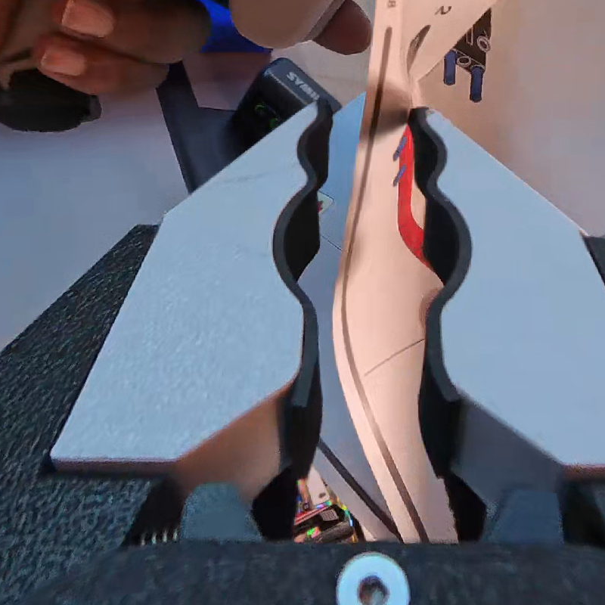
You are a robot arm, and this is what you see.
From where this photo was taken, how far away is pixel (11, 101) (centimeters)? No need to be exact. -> 19
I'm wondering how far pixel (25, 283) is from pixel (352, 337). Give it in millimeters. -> 283
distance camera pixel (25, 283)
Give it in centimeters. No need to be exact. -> 38
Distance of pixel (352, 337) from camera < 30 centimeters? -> yes
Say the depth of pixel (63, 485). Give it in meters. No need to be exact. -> 0.07
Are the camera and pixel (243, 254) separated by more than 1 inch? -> yes
